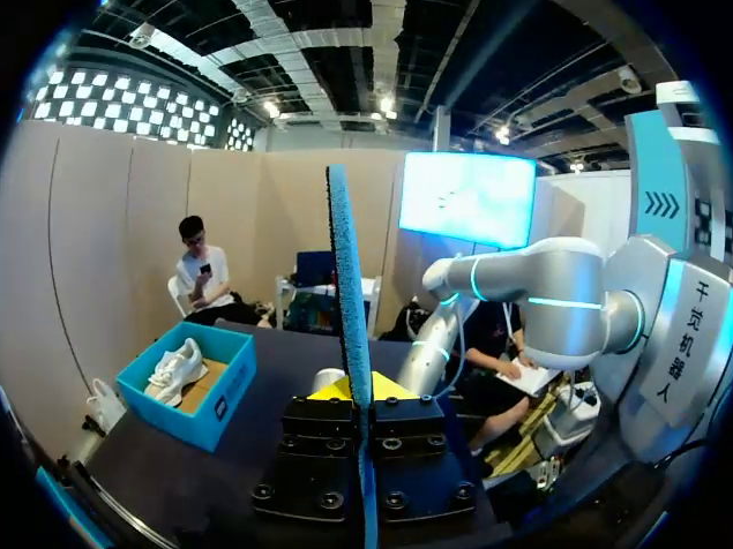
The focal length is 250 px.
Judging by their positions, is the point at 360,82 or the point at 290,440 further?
the point at 360,82

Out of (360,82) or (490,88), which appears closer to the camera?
(490,88)

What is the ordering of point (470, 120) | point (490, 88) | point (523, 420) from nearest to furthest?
point (523, 420)
point (490, 88)
point (470, 120)

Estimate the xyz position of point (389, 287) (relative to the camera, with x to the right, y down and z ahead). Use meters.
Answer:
(0.221, 0.127, 2.329)

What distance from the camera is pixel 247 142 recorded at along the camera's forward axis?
5698 mm

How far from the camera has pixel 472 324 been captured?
1.32 meters

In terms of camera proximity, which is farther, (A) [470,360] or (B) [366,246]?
(B) [366,246]

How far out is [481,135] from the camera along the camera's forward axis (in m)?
5.09

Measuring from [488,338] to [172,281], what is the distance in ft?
7.20

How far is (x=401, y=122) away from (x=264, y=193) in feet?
16.18

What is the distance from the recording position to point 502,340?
4.238ft

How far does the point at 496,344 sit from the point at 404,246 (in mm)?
1224

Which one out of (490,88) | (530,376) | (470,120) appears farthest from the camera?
(470,120)

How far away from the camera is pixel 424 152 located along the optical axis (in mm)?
1722

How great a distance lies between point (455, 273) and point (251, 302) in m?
2.64

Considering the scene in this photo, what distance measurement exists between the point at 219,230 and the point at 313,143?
491.7 cm

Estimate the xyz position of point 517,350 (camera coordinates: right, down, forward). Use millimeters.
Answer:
(948, 468, 1265)

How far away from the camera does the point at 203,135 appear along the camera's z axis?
423.6cm

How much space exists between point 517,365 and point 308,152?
2526 mm

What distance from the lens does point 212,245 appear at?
7.067 ft

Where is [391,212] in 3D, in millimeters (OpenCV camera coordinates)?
(232, -564, 2176)

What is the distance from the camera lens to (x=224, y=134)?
16.025ft

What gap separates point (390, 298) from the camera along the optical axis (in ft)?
7.70
